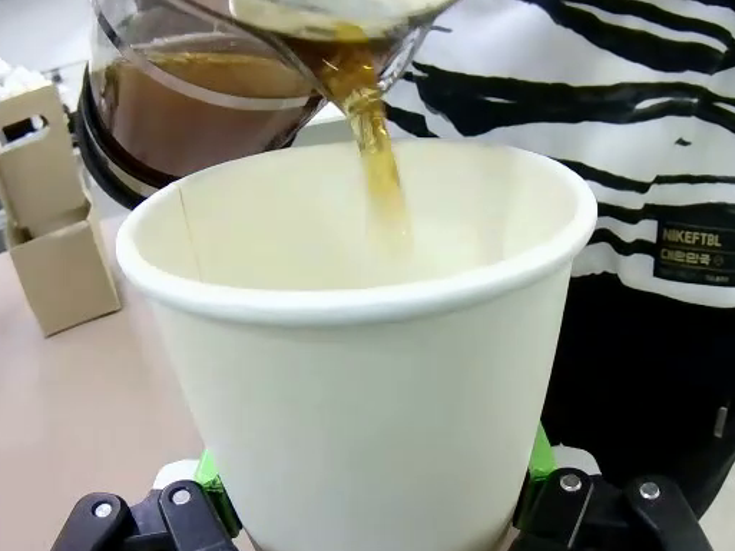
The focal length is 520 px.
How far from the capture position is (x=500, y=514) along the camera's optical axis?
9.1 centimetres

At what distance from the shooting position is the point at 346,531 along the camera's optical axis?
0.261 feet

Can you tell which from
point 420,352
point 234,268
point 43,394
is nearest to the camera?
point 420,352

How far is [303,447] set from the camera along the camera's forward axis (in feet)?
0.228

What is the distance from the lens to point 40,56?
15.080 feet

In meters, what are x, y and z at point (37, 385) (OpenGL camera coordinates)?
(-0.259, -0.087, -0.347)

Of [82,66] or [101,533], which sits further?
[82,66]

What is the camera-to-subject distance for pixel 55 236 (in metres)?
0.400

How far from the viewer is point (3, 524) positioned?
8.57 inches

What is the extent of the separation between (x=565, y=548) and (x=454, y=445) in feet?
0.103

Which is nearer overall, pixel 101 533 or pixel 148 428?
pixel 101 533

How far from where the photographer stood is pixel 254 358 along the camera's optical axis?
0.205 ft

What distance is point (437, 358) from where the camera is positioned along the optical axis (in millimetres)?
62

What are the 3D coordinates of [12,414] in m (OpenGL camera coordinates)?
(-0.262, -0.103, -0.313)

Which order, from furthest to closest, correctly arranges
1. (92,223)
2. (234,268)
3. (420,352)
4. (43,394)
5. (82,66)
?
1. (82,66)
2. (92,223)
3. (43,394)
4. (234,268)
5. (420,352)

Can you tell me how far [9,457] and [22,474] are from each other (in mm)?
27

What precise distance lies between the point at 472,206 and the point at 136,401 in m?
0.291

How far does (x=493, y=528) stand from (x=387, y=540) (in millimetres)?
25

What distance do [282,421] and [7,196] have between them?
1.639ft

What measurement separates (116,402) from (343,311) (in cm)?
32.6

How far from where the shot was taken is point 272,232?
0.397 feet

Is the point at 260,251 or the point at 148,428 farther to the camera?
the point at 148,428

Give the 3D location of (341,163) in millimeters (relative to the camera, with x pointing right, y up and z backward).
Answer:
(-6, 27, -124)
